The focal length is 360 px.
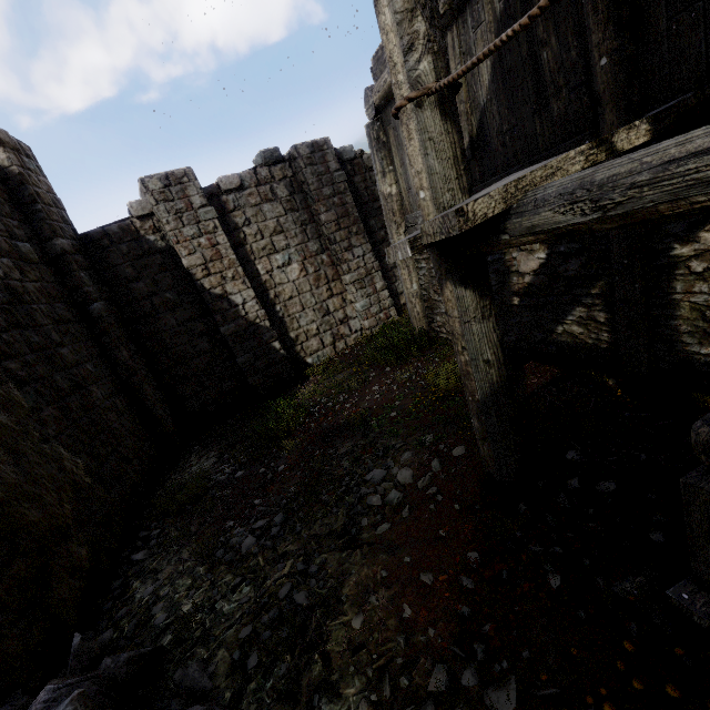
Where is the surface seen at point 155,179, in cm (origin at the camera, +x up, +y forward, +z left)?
(433, 875, 491)

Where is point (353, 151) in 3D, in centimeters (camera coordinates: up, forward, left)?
(671, 1170, 5)

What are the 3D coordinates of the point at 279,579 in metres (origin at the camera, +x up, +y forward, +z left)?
(-2.33, 3.69, 0.79)

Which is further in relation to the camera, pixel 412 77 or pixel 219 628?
pixel 219 628

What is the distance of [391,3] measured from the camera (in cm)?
234

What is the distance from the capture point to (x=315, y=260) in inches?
448

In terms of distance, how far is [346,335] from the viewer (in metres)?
12.1

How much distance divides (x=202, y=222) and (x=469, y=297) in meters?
8.65

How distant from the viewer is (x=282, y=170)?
10.6 meters

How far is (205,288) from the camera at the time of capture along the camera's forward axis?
9500 millimetres

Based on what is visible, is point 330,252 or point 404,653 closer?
point 404,653

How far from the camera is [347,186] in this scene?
37.1ft

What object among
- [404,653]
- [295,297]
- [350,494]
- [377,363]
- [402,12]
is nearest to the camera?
[402,12]

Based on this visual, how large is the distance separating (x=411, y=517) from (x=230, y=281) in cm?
816

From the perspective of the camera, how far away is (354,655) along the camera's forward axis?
271 centimetres

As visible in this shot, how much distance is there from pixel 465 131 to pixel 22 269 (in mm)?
7793

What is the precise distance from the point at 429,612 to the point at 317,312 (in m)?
9.60

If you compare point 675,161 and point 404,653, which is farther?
point 404,653

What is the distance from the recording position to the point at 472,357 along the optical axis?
3.12 metres

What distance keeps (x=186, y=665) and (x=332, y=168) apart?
11.6 m

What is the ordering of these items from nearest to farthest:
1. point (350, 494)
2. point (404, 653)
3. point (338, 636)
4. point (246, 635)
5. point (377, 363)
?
point (404, 653) → point (338, 636) → point (246, 635) → point (350, 494) → point (377, 363)

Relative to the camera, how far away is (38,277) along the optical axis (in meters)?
6.67

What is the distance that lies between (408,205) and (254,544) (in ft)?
22.2
